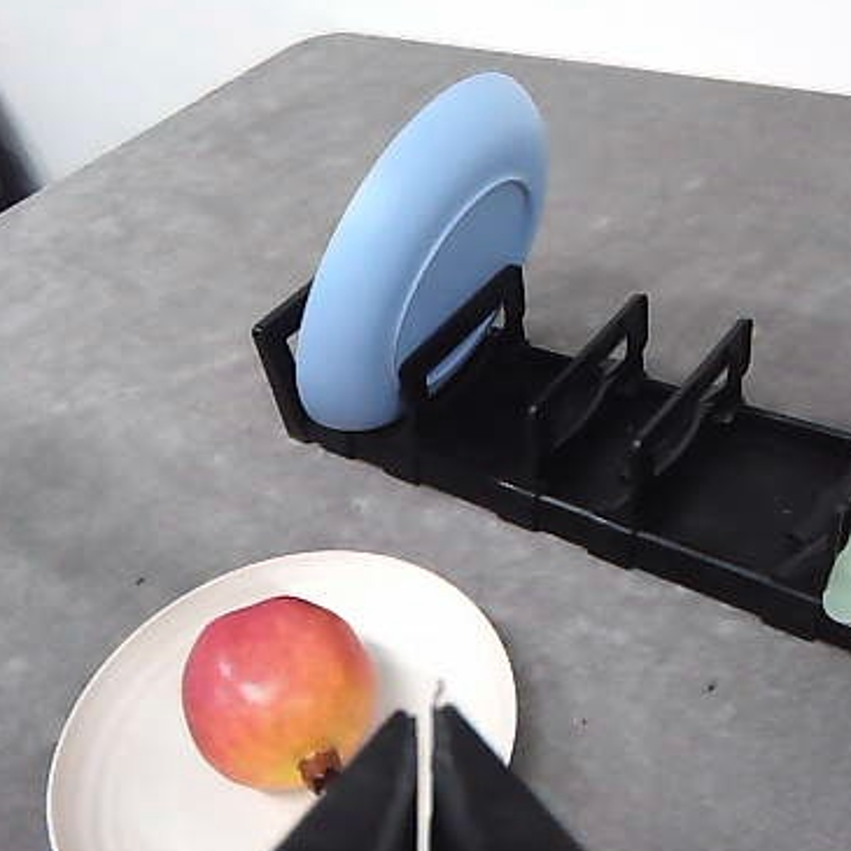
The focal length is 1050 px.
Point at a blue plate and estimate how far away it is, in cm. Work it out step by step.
Pixel: (444, 213)
Edge pixels: (301, 393), (535, 106)
Apparent span = sqrt((535 - 301)^2 + (393 - 106)^2) = 370 px
True span: about 18.1 cm
Distance = focal length * true span / apparent span = 1050 * 18.1 / 370 = 51.4 cm
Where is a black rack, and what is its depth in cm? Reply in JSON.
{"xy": [688, 483], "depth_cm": 52.9}
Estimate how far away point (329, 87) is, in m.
0.993
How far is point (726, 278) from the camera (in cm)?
65.9
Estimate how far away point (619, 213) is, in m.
0.737
